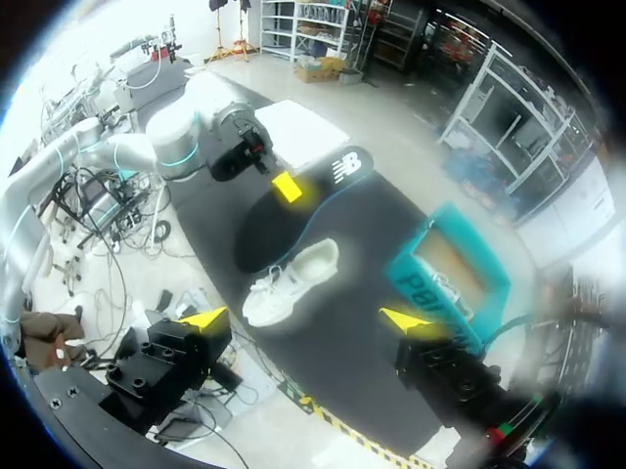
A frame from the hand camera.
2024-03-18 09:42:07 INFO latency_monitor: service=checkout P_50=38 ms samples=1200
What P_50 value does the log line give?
The log line gives a P_50 of 38 ms.
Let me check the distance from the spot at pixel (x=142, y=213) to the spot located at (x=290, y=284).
distance from the spot at pixel (x=142, y=213) to the spot located at (x=290, y=284) is roughly 177.0 centimeters
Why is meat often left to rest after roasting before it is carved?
Resting lets the juices settle back through the meat, so less runs out when it is cut.
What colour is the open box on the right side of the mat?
Teal
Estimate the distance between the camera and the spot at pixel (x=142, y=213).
From the lens, the spot at pixel (x=142, y=213) is about 140.7 centimeters away.
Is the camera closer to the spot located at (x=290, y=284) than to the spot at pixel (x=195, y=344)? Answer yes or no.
no
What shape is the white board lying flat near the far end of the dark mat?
Roughly rectangular
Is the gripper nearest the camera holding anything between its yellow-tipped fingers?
No, the space between its fingers is empty.
